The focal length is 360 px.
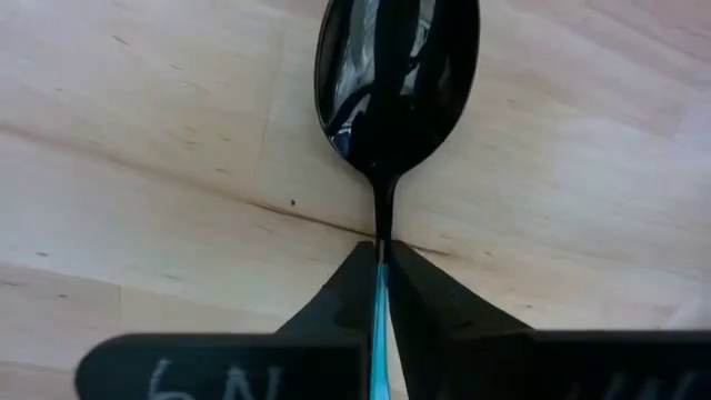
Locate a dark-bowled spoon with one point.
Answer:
(397,83)

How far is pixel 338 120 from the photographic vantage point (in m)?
0.082

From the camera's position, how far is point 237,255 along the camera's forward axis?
106 mm

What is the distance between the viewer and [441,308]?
0.218 ft

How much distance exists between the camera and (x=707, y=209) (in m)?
0.103

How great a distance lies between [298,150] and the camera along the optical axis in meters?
0.093

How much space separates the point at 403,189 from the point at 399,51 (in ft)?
0.119

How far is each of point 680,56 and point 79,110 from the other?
144 millimetres

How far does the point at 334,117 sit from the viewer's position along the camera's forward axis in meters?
0.082

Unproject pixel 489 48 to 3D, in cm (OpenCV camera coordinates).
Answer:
(3.1, -3.4, 8.3)

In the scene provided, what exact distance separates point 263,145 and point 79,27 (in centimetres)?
4.7

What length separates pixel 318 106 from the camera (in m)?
0.082

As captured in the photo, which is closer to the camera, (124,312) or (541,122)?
(541,122)

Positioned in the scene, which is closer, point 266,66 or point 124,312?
point 266,66

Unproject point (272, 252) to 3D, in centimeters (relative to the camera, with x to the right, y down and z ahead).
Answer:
(-2.4, 1.7, 10.6)

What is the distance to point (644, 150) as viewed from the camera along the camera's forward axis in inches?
3.73

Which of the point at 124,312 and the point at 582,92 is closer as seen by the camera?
the point at 582,92

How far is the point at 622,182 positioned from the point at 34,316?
0.598 ft
